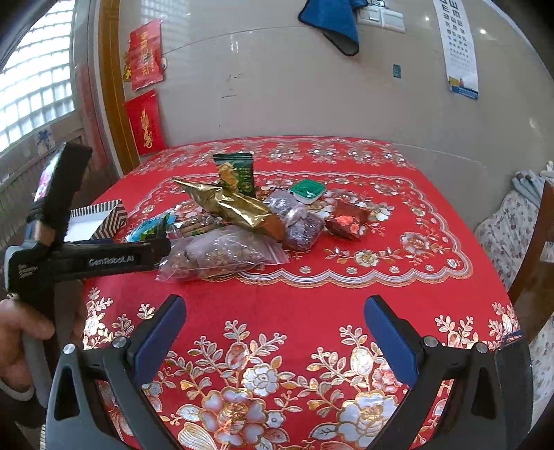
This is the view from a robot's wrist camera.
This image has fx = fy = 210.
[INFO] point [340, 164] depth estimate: 0.440 m
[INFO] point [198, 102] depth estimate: 0.606 m
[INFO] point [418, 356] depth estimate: 0.055 m
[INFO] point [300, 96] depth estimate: 0.572 m
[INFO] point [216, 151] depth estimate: 0.581 m
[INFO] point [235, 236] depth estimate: 0.225 m
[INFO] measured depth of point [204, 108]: 0.620 m
